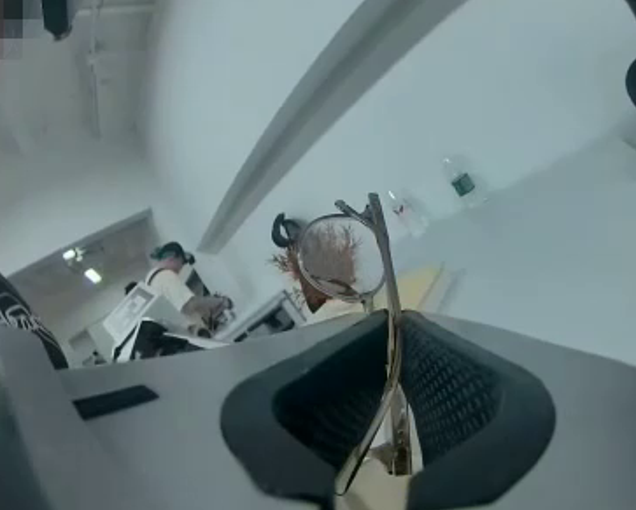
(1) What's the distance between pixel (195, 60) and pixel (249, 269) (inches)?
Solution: Around 64.3 in.
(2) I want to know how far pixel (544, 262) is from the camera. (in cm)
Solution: 31.6 cm.
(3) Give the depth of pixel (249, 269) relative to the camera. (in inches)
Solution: It's 94.6 in away.
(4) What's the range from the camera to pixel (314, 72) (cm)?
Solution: About 81.4 cm from the camera.
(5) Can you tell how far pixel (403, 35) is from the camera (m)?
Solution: The camera is 0.623 m from pixel (403, 35).
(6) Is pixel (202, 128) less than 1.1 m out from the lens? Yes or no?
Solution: no
